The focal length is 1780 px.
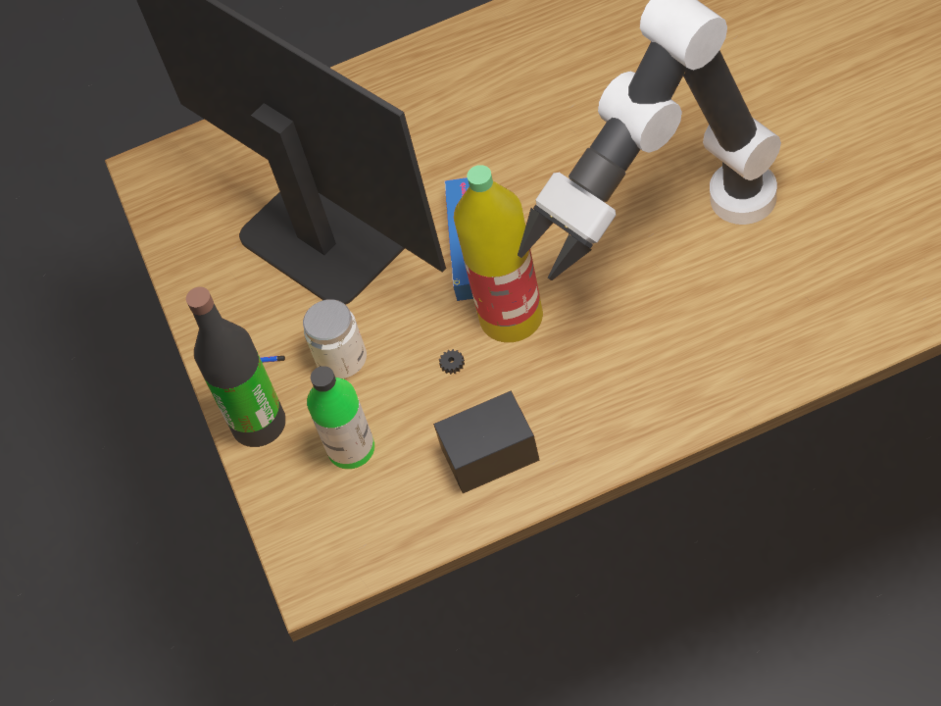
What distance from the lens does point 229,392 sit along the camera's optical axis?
226.5cm

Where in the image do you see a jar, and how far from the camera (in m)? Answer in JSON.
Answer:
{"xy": [334, 337], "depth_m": 2.340}

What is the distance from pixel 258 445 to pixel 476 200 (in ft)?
1.526

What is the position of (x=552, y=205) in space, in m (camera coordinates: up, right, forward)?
(0.185, 0.103, 2.228)

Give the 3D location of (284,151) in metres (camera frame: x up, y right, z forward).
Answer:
(0.265, -0.244, 2.339)

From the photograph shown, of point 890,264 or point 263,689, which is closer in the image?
point 890,264

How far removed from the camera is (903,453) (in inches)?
120.69

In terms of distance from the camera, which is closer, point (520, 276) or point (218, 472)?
point (520, 276)

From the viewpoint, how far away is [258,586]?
3.108 meters

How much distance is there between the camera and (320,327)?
2.351m

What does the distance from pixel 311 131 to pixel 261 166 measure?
0.365 meters

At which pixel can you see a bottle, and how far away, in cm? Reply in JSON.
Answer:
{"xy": [497, 259], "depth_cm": 225.3}

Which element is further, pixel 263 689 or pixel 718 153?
pixel 263 689

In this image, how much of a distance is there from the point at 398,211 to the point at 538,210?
18.3 cm

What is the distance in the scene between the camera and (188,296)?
84.84 inches

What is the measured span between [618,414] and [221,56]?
0.700m

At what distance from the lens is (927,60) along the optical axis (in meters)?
2.573

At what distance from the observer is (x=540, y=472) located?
7.539 feet

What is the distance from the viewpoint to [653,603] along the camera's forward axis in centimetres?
298.2
